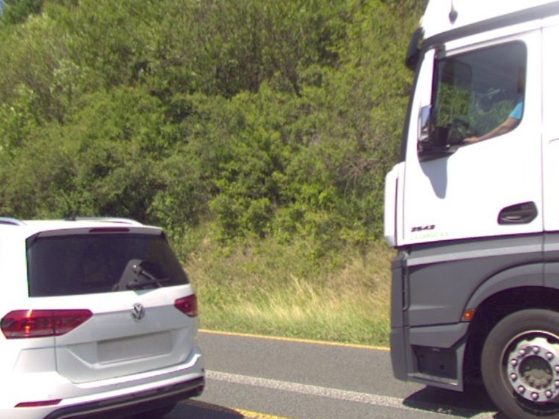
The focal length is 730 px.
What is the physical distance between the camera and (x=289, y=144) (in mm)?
16587

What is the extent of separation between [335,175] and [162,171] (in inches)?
165

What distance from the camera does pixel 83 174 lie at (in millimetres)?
18662

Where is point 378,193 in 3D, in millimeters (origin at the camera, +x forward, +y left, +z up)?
(14126, -1872, 291)

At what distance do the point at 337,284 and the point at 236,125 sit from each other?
14.1 meters

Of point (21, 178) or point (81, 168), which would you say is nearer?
point (81, 168)

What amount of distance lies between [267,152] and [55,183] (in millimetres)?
7402

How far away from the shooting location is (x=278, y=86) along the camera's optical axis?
61.8 feet

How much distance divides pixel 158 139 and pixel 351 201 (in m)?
6.50

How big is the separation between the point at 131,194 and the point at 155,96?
4602mm

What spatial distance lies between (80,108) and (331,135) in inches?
462

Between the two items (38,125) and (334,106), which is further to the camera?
(38,125)

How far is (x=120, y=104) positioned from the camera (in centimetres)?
1991

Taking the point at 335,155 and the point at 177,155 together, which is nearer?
the point at 335,155

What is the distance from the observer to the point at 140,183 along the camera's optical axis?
19.0 meters

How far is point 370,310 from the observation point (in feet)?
13.5

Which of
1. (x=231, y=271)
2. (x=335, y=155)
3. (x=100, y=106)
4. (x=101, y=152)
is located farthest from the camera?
(x=100, y=106)

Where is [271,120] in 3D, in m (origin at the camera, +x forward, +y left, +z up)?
(16.76, 0.19, 1.98)

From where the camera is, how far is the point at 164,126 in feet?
64.6

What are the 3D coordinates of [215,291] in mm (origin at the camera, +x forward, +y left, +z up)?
(3441, 306, -380)

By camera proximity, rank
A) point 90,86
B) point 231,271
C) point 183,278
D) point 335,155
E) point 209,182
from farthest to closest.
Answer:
1. point 90,86
2. point 209,182
3. point 335,155
4. point 183,278
5. point 231,271

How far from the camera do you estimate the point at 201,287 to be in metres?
3.46

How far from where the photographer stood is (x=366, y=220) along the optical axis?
573 inches
